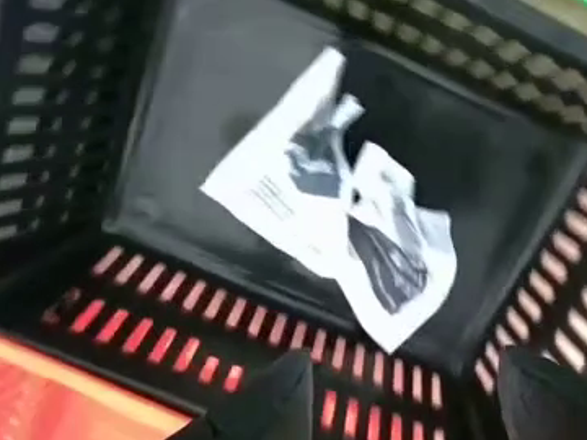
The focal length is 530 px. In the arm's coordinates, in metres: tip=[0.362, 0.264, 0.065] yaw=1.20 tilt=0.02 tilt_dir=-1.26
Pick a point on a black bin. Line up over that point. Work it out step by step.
Black bin: pixel (74, 155)
Going straight down, the gripper lands at: (390, 272)
Offset right in the image ≈ -0.083 m
Offset up in the image ≈ 0.037 m
Image right, in the arm's axes = (cos(yaw), sin(yaw)) = (cos(1.20), sin(1.20)) = (0.362, 0.932)
Image up, in the arm's axes = (-sin(yaw), cos(yaw)) = (-0.932, 0.362)
Move = offset right · image right + offset up · image up = -0.083 · (0.362, 0.932) + 0.037 · (-0.932, 0.362) = (-0.065, -0.064) m
New position = tip + move = (0.362, 0.264) + (-0.065, -0.064) = (0.297, 0.200) m
Length of the move = √((-0.065)² + (-0.064)²) = 0.091 m
Lined up already (within 0.02 m)? 0.091 ≥ 0.02, so no
